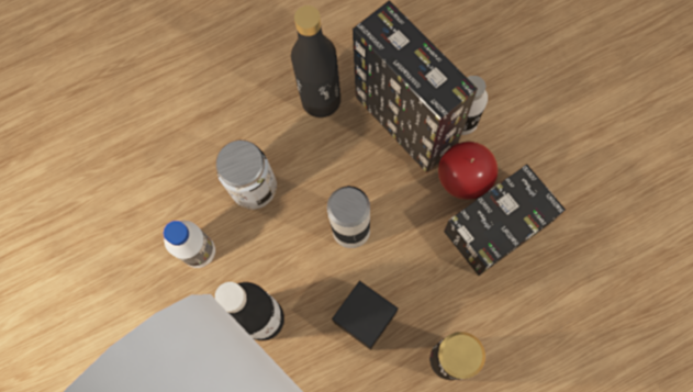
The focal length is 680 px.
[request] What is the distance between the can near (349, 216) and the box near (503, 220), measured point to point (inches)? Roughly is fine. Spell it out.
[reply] Eight inches.
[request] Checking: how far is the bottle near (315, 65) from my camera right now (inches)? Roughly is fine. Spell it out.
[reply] Thirty-four inches.
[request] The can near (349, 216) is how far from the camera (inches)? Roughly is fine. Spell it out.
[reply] Thirty-two inches.
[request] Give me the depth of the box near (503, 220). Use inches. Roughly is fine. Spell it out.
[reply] Thirty-five inches.
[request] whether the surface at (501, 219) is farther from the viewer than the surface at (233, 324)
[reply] Yes.
